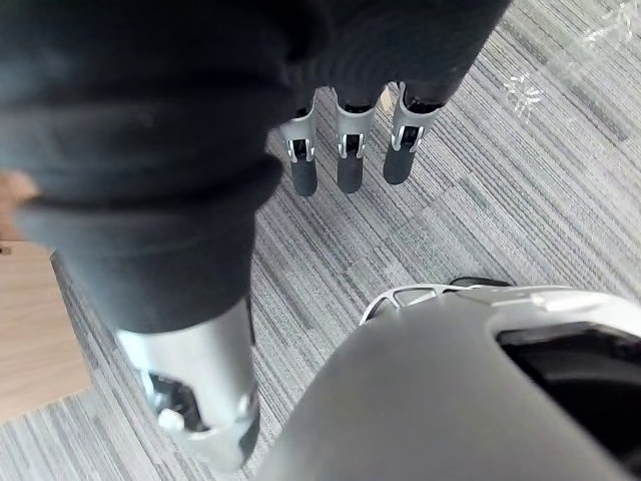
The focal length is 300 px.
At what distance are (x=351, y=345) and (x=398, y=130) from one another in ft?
0.362

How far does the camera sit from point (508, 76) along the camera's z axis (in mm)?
520

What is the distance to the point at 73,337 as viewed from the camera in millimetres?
824

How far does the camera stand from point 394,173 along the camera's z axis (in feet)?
0.630

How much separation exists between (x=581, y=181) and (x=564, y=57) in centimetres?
20.7

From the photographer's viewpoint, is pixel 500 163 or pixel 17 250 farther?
pixel 17 250

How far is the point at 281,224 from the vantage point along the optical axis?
0.683 meters

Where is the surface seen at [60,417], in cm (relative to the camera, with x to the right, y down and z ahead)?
(-86.7, 57.1, 103.7)

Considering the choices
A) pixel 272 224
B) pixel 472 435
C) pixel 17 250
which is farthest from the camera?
pixel 17 250

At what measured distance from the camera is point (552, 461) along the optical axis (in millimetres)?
73

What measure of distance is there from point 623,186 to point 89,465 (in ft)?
5.075

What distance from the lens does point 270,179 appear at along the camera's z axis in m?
0.054

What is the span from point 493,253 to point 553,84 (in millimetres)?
291

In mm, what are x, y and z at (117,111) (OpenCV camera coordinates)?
(-23, -16, 35)

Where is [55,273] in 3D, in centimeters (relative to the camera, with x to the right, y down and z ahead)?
(-72.8, 6.0, 86.0)

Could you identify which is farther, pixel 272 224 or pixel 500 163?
pixel 272 224

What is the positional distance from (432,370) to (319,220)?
22.60 inches

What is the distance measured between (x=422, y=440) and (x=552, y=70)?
0.660 meters

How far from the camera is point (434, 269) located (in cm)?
56.7

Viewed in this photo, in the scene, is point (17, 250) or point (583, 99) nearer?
point (583, 99)

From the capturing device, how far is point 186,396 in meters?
0.056

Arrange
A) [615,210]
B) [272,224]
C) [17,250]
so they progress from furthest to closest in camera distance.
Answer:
[17,250], [272,224], [615,210]

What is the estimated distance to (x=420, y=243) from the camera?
575 mm
